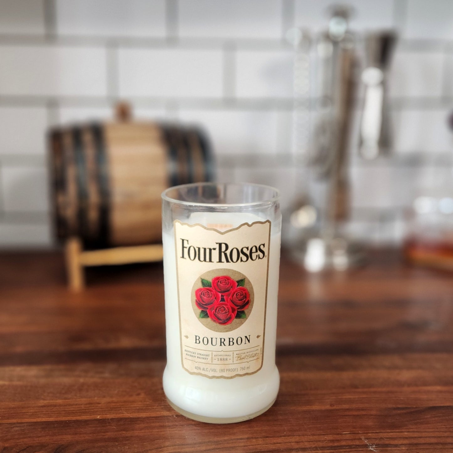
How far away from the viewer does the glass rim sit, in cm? About 51.2 centimeters
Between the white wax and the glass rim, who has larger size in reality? The white wax
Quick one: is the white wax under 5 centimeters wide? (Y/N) N
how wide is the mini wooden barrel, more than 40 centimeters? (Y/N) N
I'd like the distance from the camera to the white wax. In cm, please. About 53.3 centimeters
